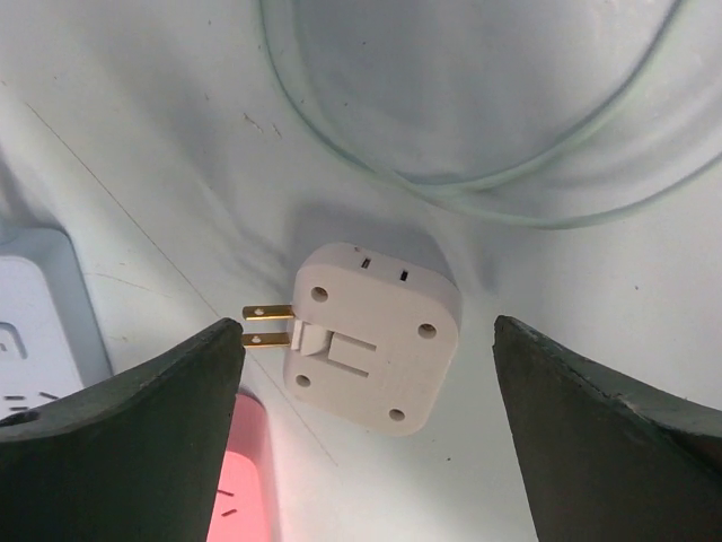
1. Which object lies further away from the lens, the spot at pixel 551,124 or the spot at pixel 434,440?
The spot at pixel 434,440
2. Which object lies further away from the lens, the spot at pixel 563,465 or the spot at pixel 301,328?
The spot at pixel 301,328
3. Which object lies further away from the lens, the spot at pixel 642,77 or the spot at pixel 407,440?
The spot at pixel 407,440
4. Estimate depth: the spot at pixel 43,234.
About 186 mm
